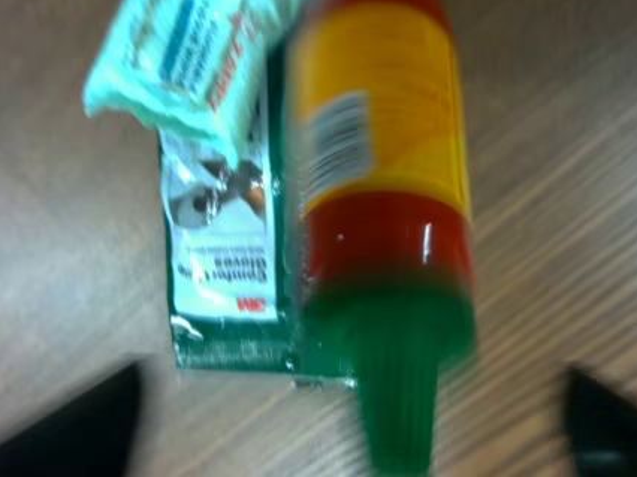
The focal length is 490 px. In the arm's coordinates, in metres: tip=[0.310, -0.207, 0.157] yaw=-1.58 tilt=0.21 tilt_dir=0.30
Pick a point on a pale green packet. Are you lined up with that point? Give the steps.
Pale green packet: at (210, 8)
Where the gripper would land: (374, 201)
Gap right in the image ≈ -0.070 m
Gap up in the image ≈ 0.091 m
Image right, in the arm's axes = (cos(yaw), sin(yaw)) = (cos(-1.58), sin(-1.58)) = (-0.009, -1.000)
Image up, in the arm's axes = (-sin(yaw), cos(yaw)) = (1.000, -0.009)
Move = gap right * image right + gap up * image up = -0.070 * (-0.009, -1.000) + 0.091 * (1.000, -0.009) = (0.092, 0.069) m
Target = tip + move = (0.310, -0.207) + (0.092, 0.069) = (0.402, -0.138) m
Distance to move = sqrt(0.092^2 + 0.069^2) = 0.115 m
Lined up (within 0.02 m)? 0.115 >= 0.02, so no
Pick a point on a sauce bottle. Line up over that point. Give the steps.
Sauce bottle: at (373, 57)
Where the gripper would land: (374, 201)
Gap right in the image ≈ 0.001 m
Gap up in the image ≈ 0.067 m
Image right, in the arm's axes = (cos(yaw), sin(yaw)) = (cos(-1.58), sin(-1.58)) = (-0.009, -1.000)
Image up, in the arm's axes = (-sin(yaw), cos(yaw)) = (1.000, -0.009)
Move = gap right * image right + gap up * image up = 0.001 * (-0.009, -1.000) + 0.067 * (1.000, -0.009) = (0.067, -0.002) m
Target = tip + move = (0.310, -0.207) + (0.067, -0.002) = (0.377, -0.209) m
Distance to move = sqrt(0.067^2 + (-0.002)^2) = 0.067 m
Lined up before the move (within 0.02 m)? 0.067 >= 0.02, so no
